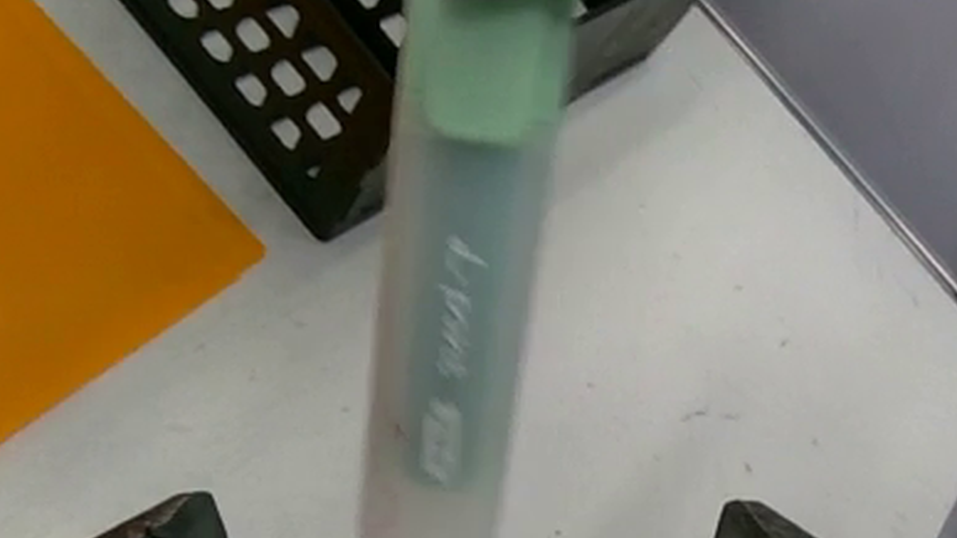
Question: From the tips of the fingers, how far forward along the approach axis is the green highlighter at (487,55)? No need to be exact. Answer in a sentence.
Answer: The remaining forward travel before the fingers are even with the green highlighter at (487,55) is 0.04 m.

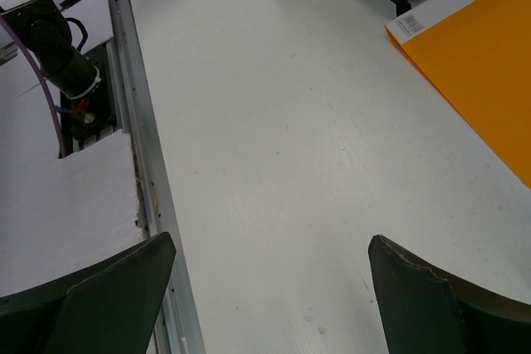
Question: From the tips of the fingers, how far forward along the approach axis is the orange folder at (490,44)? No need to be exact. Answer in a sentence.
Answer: The remaining forward travel before the fingers are even with the orange folder at (490,44) is 0.26 m.

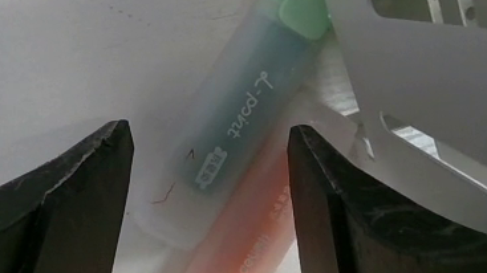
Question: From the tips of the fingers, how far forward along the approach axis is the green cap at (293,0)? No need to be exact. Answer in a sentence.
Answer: The remaining forward travel before the fingers are even with the green cap at (293,0) is 0.04 m.

